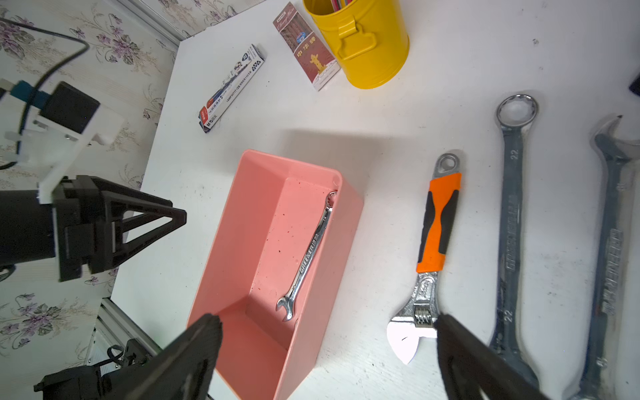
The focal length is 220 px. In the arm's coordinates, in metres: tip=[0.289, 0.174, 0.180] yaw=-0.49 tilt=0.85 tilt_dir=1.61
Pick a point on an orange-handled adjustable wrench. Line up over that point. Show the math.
Orange-handled adjustable wrench: at (437, 225)
Spot straight below the gripper: (401, 286)
Gap right in the image ≈ 0.043 m
Gap up in the image ≈ 0.058 m
Image right, in the arm's axes = (cos(yaw), sin(yaw)) = (cos(-0.49), sin(-0.49)) = (0.882, -0.471)
Image up, in the arm's axes = (-sin(yaw), cos(yaw)) = (0.471, 0.882)
Move = gap right * image right + gap up * image up = 0.043 * (0.882, -0.471) + 0.058 * (0.471, 0.882) = (0.065, 0.031) m
Goal = tip + move = (0.289, 0.174) + (0.065, 0.031) = (0.354, 0.205) m
Length of the move = sqrt(0.065^2 + 0.031^2) = 0.072 m
Already lined up (within 0.02 m)? 0.072 >= 0.02, so no
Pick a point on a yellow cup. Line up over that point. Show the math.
Yellow cup: at (367, 45)
Spot straight below the gripper: (401, 286)
Gap right in the image ≈ -0.004 m
Gap up in the image ≈ 0.238 m
Image right, in the arm's axes = (cos(yaw), sin(yaw)) = (cos(-0.49), sin(-0.49)) = (0.882, -0.471)
Image up, in the arm's axes = (-sin(yaw), cos(yaw)) = (0.471, 0.882)
Move = gap right * image right + gap up * image up = -0.004 * (0.882, -0.471) + 0.238 * (0.471, 0.882) = (0.109, 0.212) m
Goal = tip + move = (0.289, 0.174) + (0.109, 0.212) = (0.398, 0.386) m
Length of the move = sqrt(0.109^2 + 0.212^2) = 0.238 m
Already lined up (within 0.02 m)? 0.238 >= 0.02, so no
